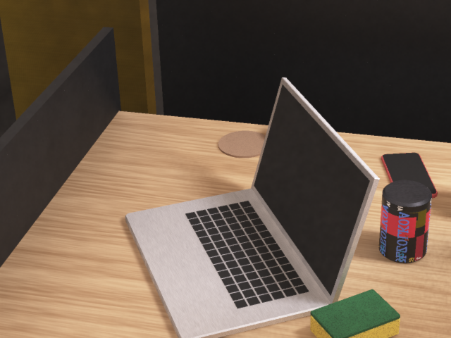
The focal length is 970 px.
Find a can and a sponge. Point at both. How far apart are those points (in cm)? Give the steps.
Can: pixel (404, 221), depth ≈ 144.3 cm
Sponge: pixel (356, 318), depth ≈ 132.4 cm
Gap across the image ≈ 15.5 cm
Depth gap = 144.3 - 132.4 = 11.9 cm
Distance = √(gap across the image² + depth gap²) = √(15.5² + 11.9²) = 19.5 cm
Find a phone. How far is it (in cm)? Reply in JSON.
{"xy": [408, 169], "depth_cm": 171.1}
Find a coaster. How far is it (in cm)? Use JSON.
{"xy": [242, 144], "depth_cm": 181.5}
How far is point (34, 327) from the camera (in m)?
1.381
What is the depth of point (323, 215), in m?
1.424
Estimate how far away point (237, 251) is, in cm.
150.6
